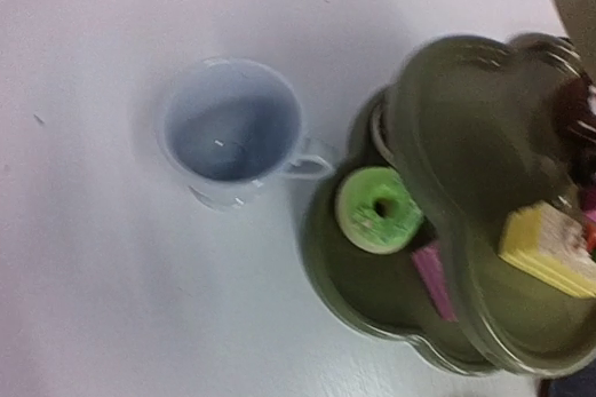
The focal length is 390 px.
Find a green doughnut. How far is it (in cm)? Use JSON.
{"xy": [379, 217], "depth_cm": 28.9}
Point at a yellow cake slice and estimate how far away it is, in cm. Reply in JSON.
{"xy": [545, 241], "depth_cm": 17.4}
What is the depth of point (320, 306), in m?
0.300
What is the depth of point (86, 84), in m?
0.267
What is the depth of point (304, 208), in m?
0.309
